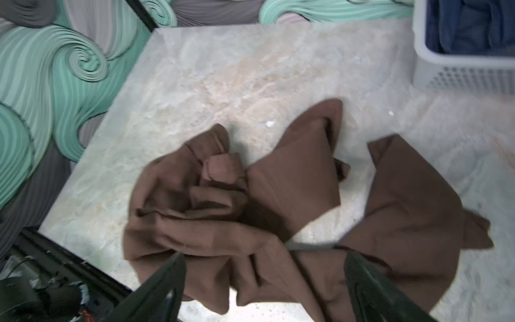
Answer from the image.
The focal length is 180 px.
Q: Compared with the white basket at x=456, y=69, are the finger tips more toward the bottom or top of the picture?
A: bottom
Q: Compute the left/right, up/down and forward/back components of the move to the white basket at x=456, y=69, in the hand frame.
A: right 299 mm, up 77 mm, forward 241 mm
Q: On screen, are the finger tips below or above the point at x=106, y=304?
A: above
